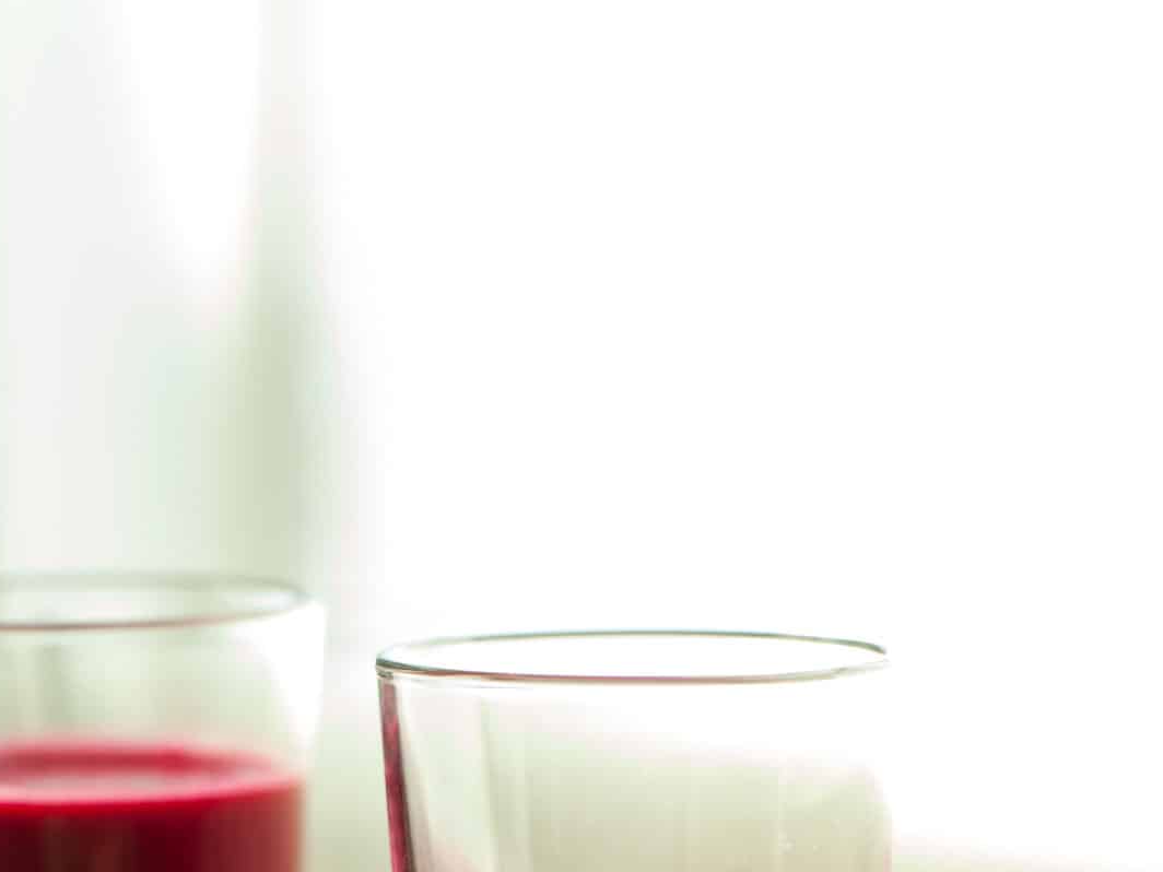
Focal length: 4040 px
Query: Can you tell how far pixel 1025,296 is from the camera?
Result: approx. 75.9 centimetres
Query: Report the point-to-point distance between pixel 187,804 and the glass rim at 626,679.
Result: approx. 12.2 centimetres
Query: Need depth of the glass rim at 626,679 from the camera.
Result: approx. 55.0 centimetres
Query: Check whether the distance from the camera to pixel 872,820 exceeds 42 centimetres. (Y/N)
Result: Y
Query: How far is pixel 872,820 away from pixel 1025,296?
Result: approx. 21.4 centimetres
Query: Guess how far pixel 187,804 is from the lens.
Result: approx. 65.1 centimetres
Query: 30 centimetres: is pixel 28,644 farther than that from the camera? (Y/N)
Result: Y
